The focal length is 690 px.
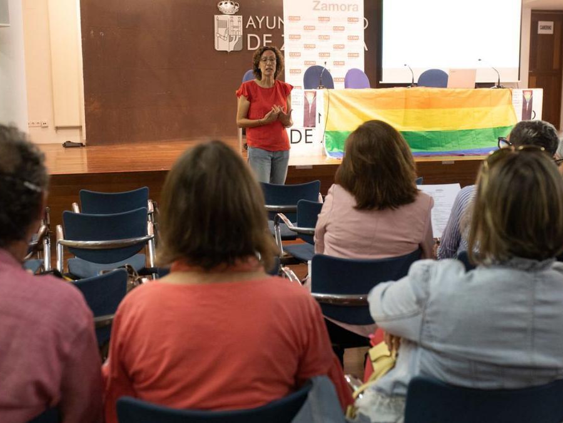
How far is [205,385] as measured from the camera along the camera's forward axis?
1.38 metres

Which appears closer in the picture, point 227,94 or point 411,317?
point 411,317

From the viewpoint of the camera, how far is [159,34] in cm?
1012

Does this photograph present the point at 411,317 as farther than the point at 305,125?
No

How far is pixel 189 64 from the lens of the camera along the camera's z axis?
408 inches

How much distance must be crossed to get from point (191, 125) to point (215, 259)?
9275 mm

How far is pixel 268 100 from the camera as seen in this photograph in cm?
547

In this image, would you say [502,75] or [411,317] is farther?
[502,75]

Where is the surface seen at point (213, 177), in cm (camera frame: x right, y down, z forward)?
(-14, -7, 146)

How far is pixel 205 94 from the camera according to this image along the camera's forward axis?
10523mm

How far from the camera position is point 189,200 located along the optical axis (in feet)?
4.80

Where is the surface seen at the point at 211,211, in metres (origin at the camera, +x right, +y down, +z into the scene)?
(-0.15, 0.00, 1.45)

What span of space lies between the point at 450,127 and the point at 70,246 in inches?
194

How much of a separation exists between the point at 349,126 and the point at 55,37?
4850 mm

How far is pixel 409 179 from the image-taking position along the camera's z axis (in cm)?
270

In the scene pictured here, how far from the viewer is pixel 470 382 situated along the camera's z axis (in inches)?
58.8

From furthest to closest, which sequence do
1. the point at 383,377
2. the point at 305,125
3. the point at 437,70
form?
the point at 437,70 → the point at 305,125 → the point at 383,377

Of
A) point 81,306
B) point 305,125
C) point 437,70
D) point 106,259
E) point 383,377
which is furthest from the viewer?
point 437,70

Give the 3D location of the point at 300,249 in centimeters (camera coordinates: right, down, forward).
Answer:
(11, 23, 411)

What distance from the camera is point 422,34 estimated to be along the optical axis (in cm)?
1077

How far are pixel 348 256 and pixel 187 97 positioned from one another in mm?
8113

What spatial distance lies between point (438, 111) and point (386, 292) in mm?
6197

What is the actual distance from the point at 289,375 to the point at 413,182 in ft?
4.70
